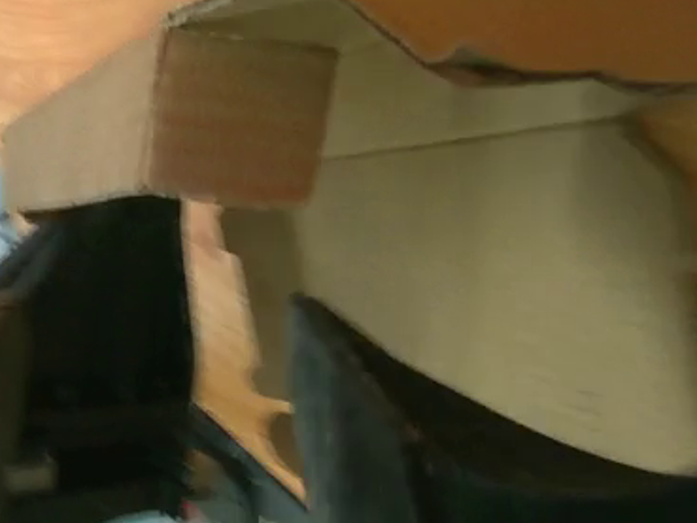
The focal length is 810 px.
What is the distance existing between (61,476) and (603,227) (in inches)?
5.32

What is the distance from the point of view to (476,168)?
0.626 ft

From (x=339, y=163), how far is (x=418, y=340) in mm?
54

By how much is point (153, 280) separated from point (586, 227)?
0.115m

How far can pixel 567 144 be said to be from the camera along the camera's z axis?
6.68 inches

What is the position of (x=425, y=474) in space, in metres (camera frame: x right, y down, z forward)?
(0.006, 0.019, 0.079)

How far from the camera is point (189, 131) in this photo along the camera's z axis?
4.53 inches

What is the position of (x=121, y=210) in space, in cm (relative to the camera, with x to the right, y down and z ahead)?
(-6.3, -1.4, 22.0)

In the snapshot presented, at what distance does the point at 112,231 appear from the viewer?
0.218 m

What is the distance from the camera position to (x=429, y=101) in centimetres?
19.4

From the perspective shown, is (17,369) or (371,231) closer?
(17,369)

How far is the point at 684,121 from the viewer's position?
15.0cm

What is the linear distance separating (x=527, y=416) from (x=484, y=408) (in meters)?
0.121

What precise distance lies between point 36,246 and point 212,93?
0.115 metres

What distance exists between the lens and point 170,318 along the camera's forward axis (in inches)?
9.10

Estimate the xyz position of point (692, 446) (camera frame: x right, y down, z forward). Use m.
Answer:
(0.065, 0.036, 0.179)

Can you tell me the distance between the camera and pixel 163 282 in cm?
23.0

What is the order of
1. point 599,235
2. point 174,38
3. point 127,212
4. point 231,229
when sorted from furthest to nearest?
point 231,229
point 127,212
point 599,235
point 174,38

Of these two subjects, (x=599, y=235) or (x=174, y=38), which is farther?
(x=599, y=235)

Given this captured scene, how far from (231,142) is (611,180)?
8.1 centimetres

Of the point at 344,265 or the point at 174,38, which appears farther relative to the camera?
the point at 344,265

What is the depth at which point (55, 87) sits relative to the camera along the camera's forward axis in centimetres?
39.8

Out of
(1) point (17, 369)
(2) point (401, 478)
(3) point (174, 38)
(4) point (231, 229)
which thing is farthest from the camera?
(4) point (231, 229)
